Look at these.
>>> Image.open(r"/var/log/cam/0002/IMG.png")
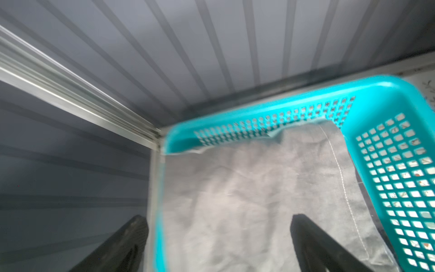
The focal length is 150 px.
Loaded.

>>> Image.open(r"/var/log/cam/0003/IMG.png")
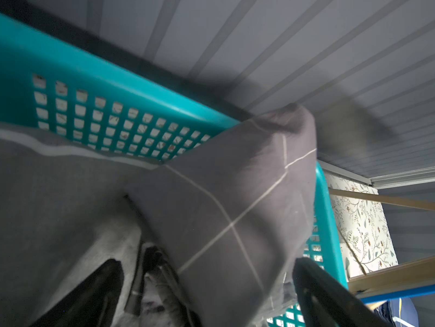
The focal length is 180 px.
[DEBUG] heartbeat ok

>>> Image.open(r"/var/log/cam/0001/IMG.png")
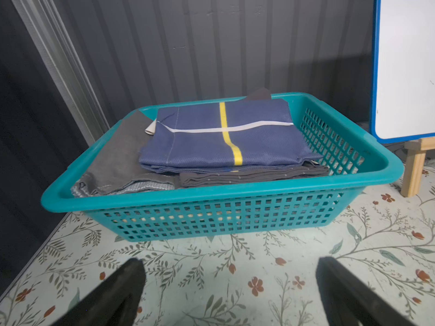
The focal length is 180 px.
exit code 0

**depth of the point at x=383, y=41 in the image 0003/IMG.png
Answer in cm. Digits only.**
20.7

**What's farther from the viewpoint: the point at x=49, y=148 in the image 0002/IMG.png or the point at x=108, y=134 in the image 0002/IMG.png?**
point at x=108, y=134 in the image 0002/IMG.png

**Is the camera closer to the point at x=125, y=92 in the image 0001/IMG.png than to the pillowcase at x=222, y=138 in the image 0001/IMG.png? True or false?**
false

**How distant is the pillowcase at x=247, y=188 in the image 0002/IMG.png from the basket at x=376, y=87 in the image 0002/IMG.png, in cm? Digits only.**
20.8

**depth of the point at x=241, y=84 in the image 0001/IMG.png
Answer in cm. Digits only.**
44.2

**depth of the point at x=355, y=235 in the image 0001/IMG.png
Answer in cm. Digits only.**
22.0

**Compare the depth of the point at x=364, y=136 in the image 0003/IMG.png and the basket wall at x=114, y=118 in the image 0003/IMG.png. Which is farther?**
point at x=364, y=136 in the image 0003/IMG.png

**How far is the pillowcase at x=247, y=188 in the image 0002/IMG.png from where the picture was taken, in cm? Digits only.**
22.0

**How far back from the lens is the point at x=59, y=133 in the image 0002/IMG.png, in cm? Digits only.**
25.6

